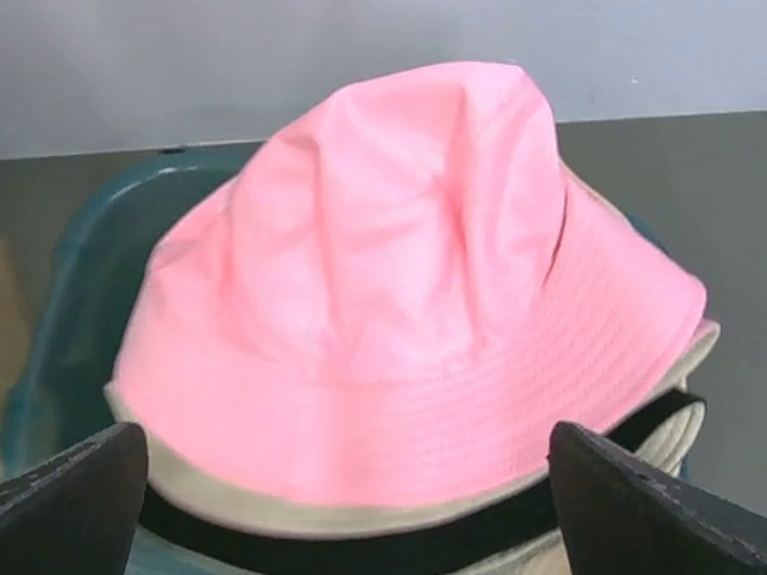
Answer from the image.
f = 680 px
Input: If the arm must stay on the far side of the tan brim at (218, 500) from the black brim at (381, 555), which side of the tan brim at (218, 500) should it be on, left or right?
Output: left
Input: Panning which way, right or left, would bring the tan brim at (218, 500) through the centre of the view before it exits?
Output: left
